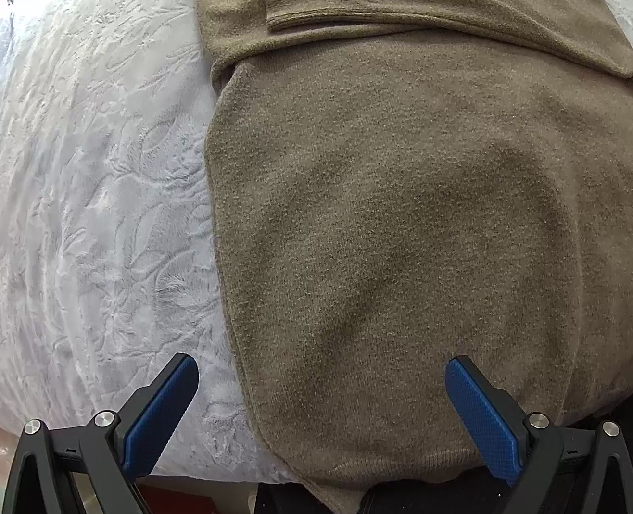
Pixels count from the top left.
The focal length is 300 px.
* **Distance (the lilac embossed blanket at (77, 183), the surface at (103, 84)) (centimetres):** 10
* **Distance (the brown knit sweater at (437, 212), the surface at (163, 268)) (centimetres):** 16
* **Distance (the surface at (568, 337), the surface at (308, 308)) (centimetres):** 15
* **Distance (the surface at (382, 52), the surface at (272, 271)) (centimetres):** 14
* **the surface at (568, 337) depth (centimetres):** 12
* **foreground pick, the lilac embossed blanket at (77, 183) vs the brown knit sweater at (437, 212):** brown knit sweater
